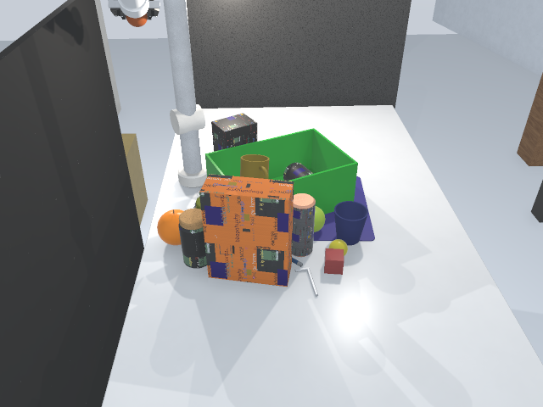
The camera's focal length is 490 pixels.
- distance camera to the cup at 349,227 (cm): 103.6
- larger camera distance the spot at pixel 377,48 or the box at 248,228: spot at pixel 377,48
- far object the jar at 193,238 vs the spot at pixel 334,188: spot at pixel 334,188
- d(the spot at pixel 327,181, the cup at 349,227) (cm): 13.5
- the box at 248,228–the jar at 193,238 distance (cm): 12.9
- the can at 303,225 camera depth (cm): 99.3
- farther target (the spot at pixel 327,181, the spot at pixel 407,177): spot at pixel 407,177
